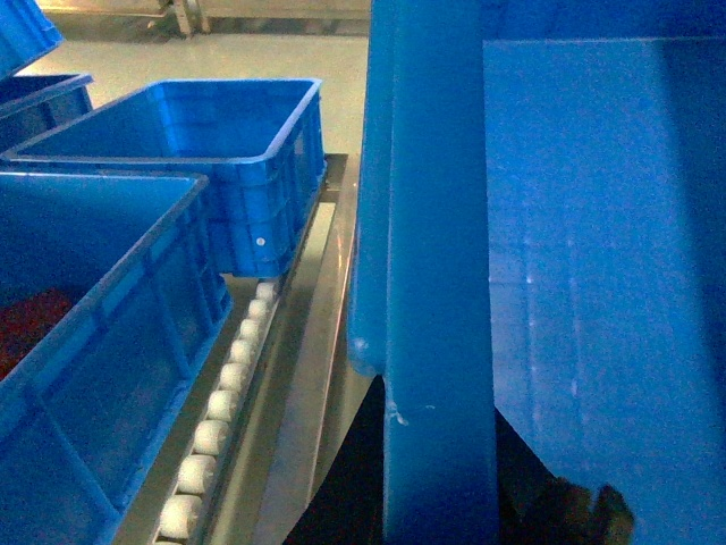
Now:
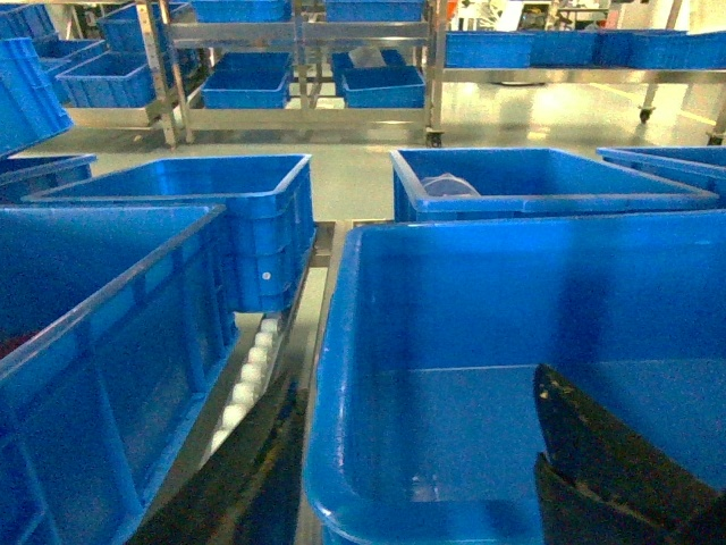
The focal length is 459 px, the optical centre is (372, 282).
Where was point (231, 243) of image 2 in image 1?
[222, 209]
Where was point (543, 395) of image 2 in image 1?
on the gripper
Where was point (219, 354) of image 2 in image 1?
[207, 332]
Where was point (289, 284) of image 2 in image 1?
[287, 247]
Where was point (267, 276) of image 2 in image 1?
[261, 242]
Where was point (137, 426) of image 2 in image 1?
[112, 440]
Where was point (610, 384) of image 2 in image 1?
hidden
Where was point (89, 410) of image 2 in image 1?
[49, 454]
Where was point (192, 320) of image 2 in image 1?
[171, 316]
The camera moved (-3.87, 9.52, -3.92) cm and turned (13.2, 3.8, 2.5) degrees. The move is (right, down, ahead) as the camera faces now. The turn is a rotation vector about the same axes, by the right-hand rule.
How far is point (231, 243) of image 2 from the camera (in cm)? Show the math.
Same point in image 1: (222, 209)
Lens distortion: small
Without the rotation = (222, 209) rotated by (-13.2, -3.8, -2.5) degrees = (188, 322)
Parallax in y = 322 - 243 = 79 px
Pixels from centre = 322 - 282 = 40 px
Depth = (focal length · move down - pixels from centre · move ahead) / parallax = (459 · 9.52 - 40 · (-3.92)) / 79 = (4369.68 - (-156.8)) / 79 = 4526.48 / 79 = 57.3 cm
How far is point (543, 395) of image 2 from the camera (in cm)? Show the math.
Same point in image 1: it moves with the camera, so can't triangulate
Depth ≈ 9.5 cm
